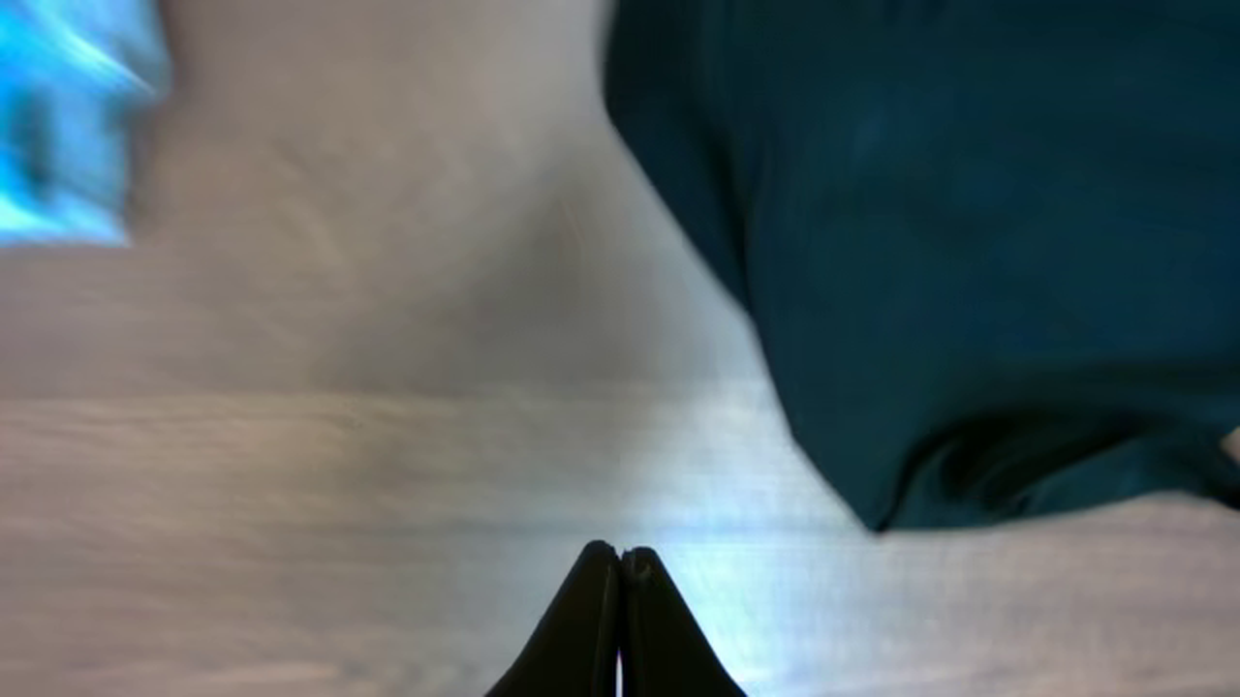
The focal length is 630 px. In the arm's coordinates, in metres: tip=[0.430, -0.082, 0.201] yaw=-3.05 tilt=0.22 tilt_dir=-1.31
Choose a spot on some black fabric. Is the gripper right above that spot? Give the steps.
Black fabric: pixel (940, 167)
Spot straight below the gripper: (638, 321)
Offset right in the picture ≈ 0.127 m
Offset up in the picture ≈ 0.070 m
Picture right, in the arm's axes = (cos(yaw), sin(yaw)) = (cos(-3.05), sin(-3.05)) = (-0.996, -0.091)
Picture up, in the arm's axes = (-sin(yaw), cos(yaw)) = (0.091, -0.996)
Move = offset right × picture right + offset up × picture up = 0.127 × (-0.996, -0.091) + 0.070 × (0.091, -0.996) = (-0.120, -0.081) m
Goal = tip + move = (0.430, -0.082) + (-0.120, -0.081) = (0.310, -0.163) m
Distance to move = √((-0.120)² + (-0.081)²) = 0.145 m
Lined up (within 0.02 m)? 0.145 ≥ 0.02, so no
